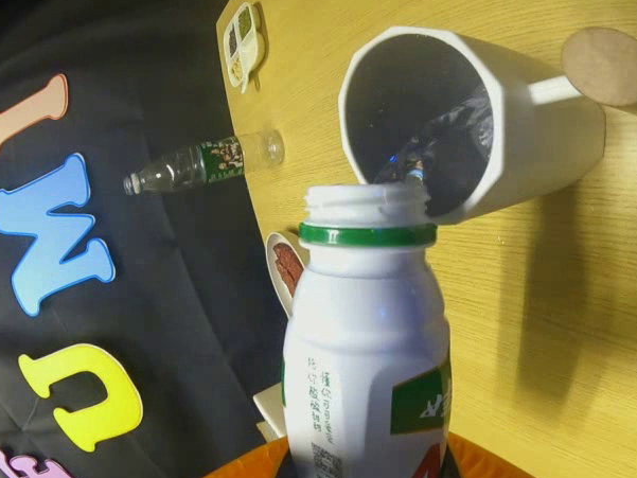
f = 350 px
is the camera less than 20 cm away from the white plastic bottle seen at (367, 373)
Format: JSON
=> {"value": true}
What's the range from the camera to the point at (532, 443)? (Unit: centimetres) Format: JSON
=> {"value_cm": 19.4}
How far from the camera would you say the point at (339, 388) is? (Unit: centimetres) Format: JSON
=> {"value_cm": 7.9}
